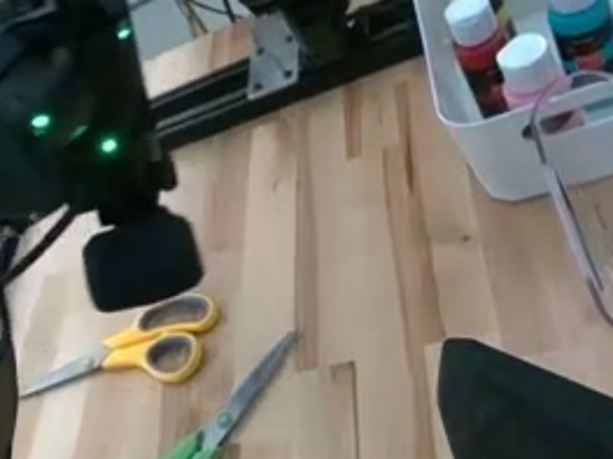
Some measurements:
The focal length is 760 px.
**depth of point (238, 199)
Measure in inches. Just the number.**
25

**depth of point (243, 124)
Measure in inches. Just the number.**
28

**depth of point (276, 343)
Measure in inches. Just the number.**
21

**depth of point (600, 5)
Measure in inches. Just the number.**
19

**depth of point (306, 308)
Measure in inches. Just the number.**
21

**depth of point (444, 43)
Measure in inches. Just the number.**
22

